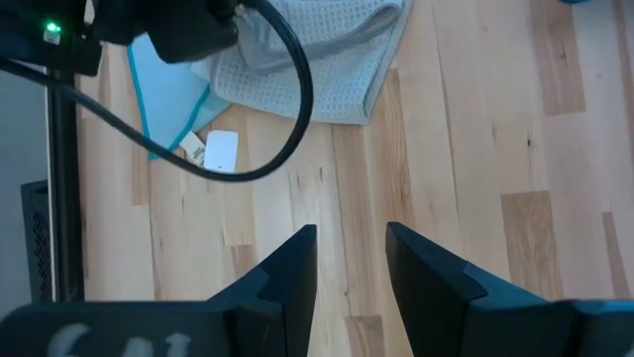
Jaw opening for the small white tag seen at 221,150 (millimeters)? 38 millimeters.
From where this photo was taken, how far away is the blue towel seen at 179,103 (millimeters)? 382 millimeters.
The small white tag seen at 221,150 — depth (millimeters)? 372 millimeters.
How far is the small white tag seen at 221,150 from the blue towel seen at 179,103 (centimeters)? 7.9 centimeters.
